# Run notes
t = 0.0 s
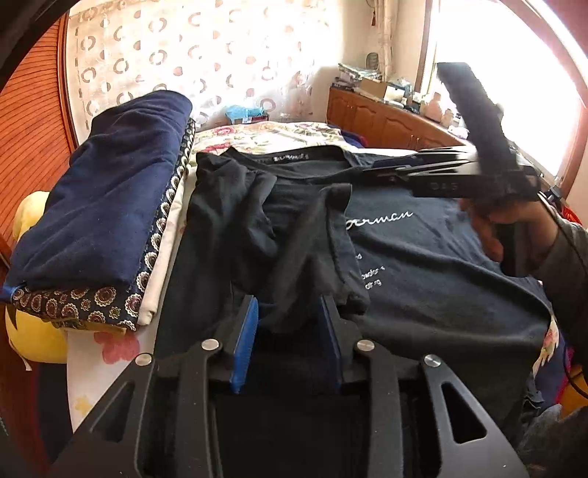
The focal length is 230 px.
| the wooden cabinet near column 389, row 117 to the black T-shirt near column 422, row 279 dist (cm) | 163 |
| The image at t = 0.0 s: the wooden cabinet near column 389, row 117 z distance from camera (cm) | 134 |
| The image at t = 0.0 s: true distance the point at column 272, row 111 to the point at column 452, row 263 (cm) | 198 |
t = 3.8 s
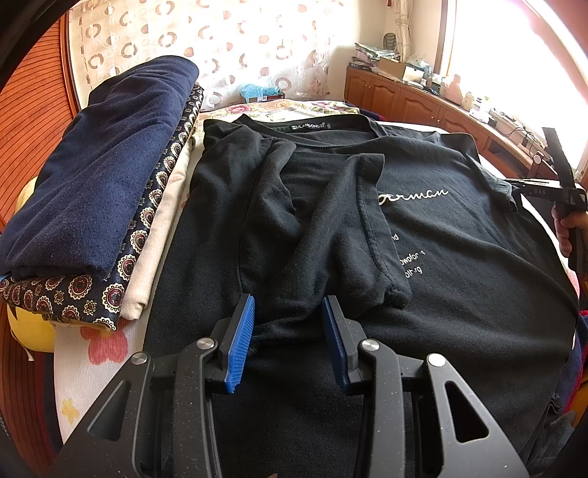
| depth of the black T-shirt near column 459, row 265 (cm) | 14 |
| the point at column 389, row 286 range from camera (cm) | 12 |
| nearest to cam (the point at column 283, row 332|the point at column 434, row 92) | point at column 283, row 332 |
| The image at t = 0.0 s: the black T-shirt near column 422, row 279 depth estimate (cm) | 19 |
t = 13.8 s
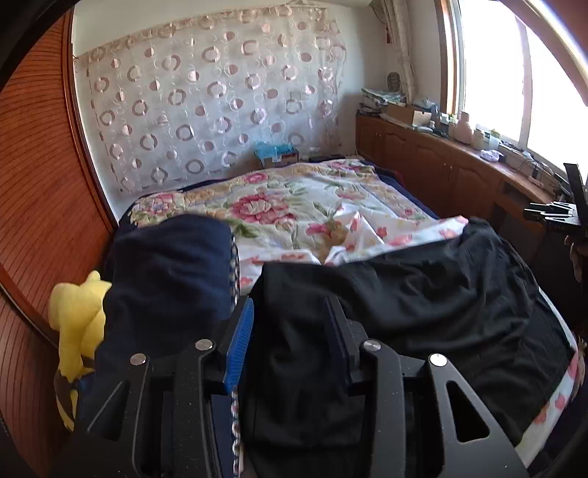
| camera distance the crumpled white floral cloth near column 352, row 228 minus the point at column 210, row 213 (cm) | -23 |
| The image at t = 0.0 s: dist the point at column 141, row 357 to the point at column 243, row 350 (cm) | 4 |
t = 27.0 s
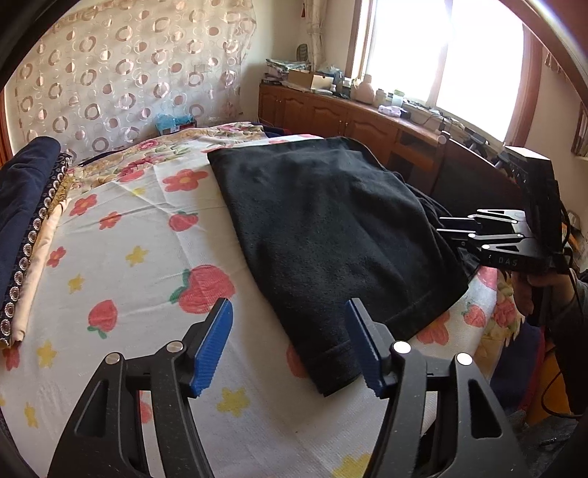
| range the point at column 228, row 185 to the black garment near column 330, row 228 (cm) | 13 |
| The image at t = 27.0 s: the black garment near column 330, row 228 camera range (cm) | 20 |
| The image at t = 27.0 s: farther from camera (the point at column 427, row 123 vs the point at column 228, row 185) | point at column 427, row 123 |
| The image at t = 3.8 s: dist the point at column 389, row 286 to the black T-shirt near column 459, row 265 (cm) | 8 |
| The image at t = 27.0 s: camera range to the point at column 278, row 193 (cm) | 24 |
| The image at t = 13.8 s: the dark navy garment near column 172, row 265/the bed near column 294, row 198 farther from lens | bed |
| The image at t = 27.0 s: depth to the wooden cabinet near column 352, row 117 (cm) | 122 |
